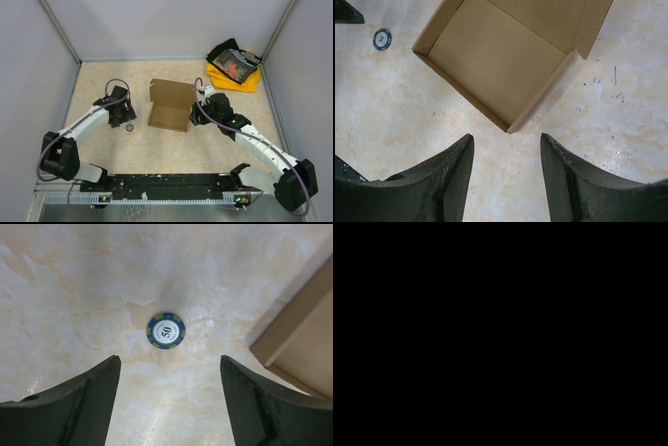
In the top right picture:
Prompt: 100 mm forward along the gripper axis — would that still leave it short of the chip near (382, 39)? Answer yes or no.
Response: Yes

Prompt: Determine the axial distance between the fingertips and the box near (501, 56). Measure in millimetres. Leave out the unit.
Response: 175

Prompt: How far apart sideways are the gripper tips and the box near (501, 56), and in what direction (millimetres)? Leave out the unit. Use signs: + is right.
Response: -12

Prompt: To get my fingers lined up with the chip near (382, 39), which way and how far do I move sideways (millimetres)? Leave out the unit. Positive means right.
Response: -230

